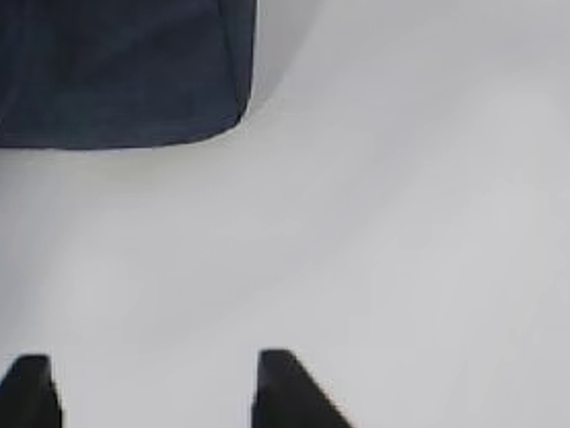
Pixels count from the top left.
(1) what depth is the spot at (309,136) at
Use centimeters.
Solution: about 41.6 centimeters
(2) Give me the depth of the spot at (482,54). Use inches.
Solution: about 16.8 inches
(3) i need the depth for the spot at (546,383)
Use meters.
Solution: about 0.382 meters
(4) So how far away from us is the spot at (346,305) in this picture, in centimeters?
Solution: about 39.2 centimeters
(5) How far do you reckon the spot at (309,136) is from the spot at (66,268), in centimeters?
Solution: about 11.2 centimeters
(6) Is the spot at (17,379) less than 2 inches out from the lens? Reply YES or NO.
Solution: NO
